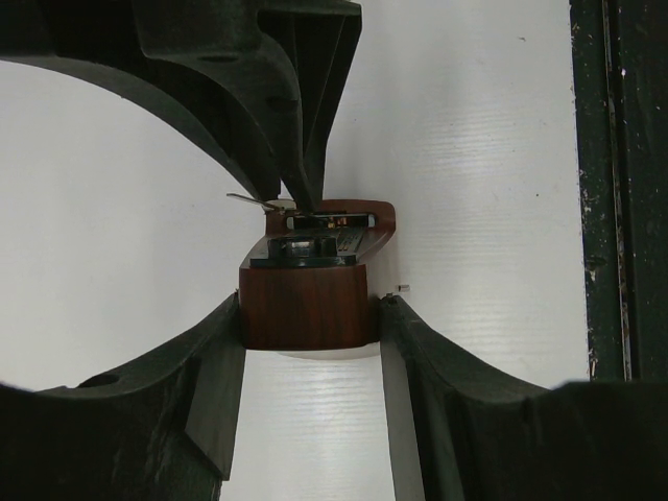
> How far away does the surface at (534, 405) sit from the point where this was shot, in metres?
Looks like 0.041 m.
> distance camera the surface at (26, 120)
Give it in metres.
That's 0.330 m.
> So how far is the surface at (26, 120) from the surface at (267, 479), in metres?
Estimated: 0.348 m.
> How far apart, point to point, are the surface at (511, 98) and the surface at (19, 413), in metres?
0.342 m
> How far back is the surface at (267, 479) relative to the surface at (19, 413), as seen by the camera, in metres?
Estimated 0.275 m.
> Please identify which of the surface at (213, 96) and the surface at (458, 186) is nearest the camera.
Closer: the surface at (213, 96)
